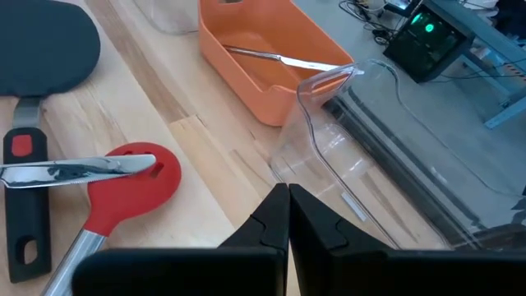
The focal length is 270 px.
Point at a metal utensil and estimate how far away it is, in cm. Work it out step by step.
Pixel: (44, 173)
Endpoints: (77, 158), (79, 182)
Apparent span = √((79 - 77)² + (182 - 158)²) = 24 px
Physical span ≈ 1.8 cm
Distance from the camera = focal length × physical span / apparent span = 270 × 1.8 / 24 = 20.2 cm
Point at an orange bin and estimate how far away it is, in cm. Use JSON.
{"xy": [258, 25], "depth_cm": 43.1}
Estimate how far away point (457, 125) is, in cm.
222.1
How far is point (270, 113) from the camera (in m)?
0.322
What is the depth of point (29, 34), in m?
0.272
